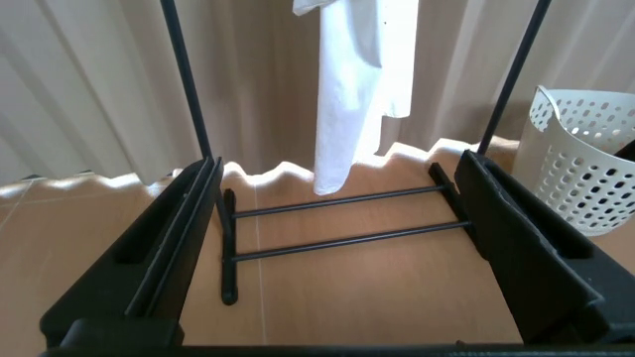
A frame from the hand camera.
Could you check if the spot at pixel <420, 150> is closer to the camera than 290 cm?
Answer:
yes
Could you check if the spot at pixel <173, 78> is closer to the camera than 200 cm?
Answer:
yes
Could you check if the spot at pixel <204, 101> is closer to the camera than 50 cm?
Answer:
no
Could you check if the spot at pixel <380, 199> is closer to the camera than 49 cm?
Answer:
no
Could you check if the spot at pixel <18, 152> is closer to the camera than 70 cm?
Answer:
no
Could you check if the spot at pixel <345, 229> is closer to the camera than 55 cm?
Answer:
no
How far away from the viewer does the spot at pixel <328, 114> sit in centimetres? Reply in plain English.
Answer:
Measured from the camera, the spot at pixel <328, 114> is 56.5 cm away.
